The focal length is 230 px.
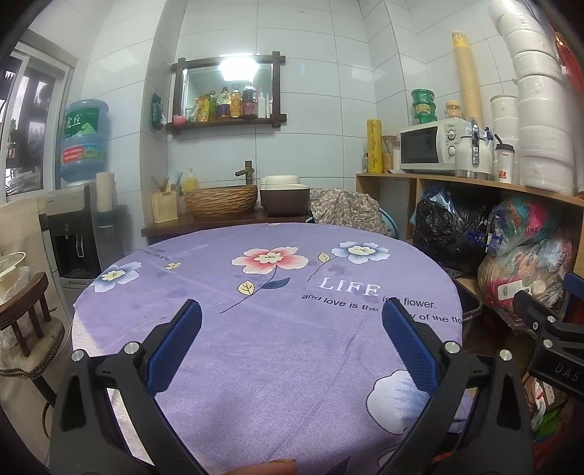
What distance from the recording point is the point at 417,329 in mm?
76

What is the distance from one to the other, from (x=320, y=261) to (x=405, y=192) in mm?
1069

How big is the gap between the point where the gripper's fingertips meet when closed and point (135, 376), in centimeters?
9.7

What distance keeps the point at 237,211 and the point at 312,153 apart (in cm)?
69.9

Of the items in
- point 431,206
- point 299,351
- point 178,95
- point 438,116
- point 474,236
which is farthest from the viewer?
point 178,95

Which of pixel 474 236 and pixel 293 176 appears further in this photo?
pixel 293 176

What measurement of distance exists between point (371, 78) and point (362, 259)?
5.304 feet

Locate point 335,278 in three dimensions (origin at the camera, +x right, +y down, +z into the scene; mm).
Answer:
(78, 75, 393)

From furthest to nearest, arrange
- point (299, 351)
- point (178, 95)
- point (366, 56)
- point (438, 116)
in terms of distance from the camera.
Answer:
point (366, 56)
point (178, 95)
point (438, 116)
point (299, 351)

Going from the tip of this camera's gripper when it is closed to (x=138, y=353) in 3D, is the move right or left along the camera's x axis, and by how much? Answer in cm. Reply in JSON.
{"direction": "left", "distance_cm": 5.5}

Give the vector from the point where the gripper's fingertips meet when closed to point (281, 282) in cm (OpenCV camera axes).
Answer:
(-1.8, 4.6, 25.5)

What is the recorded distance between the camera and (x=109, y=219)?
0.724 metres

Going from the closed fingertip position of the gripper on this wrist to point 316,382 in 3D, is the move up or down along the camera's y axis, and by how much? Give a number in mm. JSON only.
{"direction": "down", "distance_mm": 102}

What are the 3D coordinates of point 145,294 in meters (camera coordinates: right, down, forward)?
(-0.257, 0.102, 0.325)

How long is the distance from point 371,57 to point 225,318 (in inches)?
77.15

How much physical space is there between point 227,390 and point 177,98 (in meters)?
1.590

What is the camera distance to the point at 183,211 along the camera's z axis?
1.200m

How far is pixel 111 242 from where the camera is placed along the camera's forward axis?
2.677 feet

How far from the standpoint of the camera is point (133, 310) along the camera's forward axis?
275 mm

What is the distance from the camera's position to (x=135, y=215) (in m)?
0.933

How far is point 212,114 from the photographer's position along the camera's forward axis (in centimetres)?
118.2

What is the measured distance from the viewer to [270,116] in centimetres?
126.7

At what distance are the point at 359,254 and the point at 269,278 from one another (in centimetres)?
22.3

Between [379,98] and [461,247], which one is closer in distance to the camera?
[461,247]

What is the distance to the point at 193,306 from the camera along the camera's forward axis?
99 mm

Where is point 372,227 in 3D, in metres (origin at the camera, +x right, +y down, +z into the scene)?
(0.407, -0.047, 1.079)
